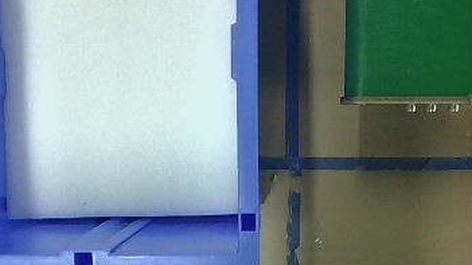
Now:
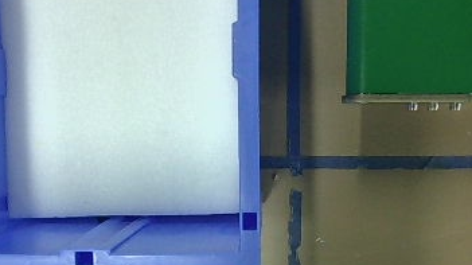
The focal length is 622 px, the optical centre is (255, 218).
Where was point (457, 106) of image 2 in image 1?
[455, 108]
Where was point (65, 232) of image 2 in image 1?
[64, 232]
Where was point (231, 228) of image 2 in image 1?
[230, 228]
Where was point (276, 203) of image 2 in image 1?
[275, 204]
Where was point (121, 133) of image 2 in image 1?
[120, 135]
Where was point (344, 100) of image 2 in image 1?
[343, 101]
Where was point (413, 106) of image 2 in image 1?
[411, 108]
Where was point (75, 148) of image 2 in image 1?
[75, 149]
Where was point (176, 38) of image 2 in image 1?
[175, 39]
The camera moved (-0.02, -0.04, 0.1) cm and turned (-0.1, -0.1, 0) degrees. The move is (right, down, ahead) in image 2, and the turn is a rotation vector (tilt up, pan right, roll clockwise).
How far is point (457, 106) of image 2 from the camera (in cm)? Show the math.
In image 1: (455, 108)
Lens distortion: small
Corrected for the turn = (455, 108) rotated by (0.1, 0.1, 0) degrees = (456, 107)
Parallax in x = 456 - 457 = -1 px, too small to triangulate
Depth by eye ≈ 45.8 cm
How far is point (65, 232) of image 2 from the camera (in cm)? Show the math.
In image 1: (64, 232)
Lens distortion: small
Corrected for the turn = (64, 232) rotated by (0.1, 0.1, 0) degrees = (65, 231)
Parallax in y = 231 - 232 = -1 px, too small to triangulate
Depth by eye ≈ 42.9 cm
